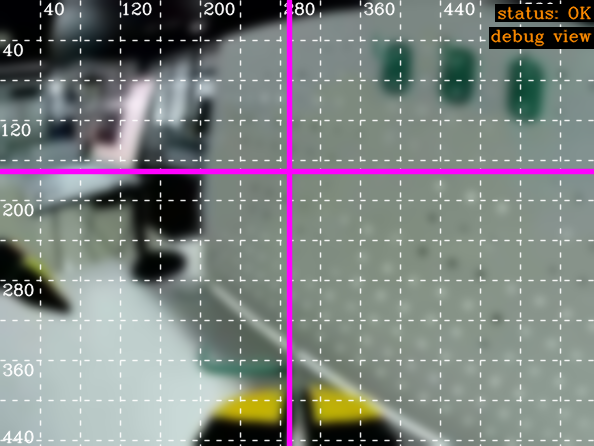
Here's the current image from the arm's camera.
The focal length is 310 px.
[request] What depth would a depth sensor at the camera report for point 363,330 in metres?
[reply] The estimated depth of point 363,330 from the camera is 0.277 metres.
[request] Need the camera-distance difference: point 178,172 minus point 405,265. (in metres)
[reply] The extra depth of point 178,172 over point 405,265 is 2.243 metres.
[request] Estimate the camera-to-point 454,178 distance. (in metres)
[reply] Relative to the camera, point 454,178 sits at a depth of 0.202 metres.
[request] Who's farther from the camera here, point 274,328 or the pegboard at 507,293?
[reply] Checking point 274,328 against the pegboard at 507,293, the farther from the camera turns out to be point 274,328.
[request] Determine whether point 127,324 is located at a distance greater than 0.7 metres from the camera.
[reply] nope
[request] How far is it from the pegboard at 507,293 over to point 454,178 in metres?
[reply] The distance separating the pegboard at 507,293 and point 454,178 is roughly 0.093 metres.
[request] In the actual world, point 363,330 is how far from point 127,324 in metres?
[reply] Point 127,324 lies at a distance from point 363,330 of about 0.297 metres.
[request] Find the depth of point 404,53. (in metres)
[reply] The camera is separated from point 404,53 by 0.208 metres.
